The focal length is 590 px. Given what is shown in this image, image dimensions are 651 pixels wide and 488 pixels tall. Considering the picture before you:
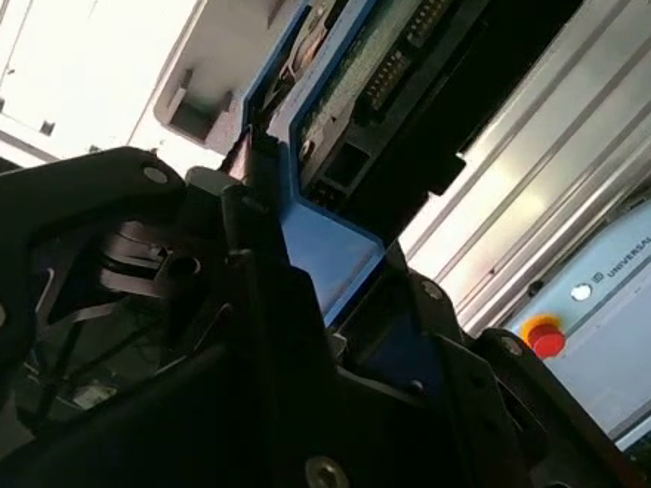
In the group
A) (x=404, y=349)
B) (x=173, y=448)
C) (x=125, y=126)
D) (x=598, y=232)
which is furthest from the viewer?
(x=598, y=232)

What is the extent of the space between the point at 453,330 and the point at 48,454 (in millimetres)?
84

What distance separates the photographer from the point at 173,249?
109mm

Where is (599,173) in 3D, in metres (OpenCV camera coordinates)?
(0.229, -0.059, 0.509)

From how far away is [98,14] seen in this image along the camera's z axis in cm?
40.0

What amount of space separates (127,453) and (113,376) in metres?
1.74

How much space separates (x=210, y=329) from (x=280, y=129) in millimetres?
83

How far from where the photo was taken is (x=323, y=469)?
0.07m

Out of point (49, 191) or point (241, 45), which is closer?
point (49, 191)

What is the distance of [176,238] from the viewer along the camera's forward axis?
10.8 cm

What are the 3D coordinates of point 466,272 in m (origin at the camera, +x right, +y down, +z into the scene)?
(0.129, 0.026, 0.554)

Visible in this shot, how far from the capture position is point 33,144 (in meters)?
0.45

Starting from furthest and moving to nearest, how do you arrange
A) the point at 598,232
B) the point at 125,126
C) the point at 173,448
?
the point at 598,232
the point at 125,126
the point at 173,448

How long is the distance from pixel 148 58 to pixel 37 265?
14.74 inches

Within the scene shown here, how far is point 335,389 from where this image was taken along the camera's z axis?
0.263ft

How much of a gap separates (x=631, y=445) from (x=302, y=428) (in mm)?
693

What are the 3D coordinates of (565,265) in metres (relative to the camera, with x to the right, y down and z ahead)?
(0.203, 0.018, 0.517)

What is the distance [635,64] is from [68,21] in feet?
1.39

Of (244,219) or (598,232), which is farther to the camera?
(598,232)

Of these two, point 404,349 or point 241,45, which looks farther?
point 241,45

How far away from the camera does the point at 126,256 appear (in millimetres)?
104

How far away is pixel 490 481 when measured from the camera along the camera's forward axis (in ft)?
0.27

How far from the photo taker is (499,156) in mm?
491
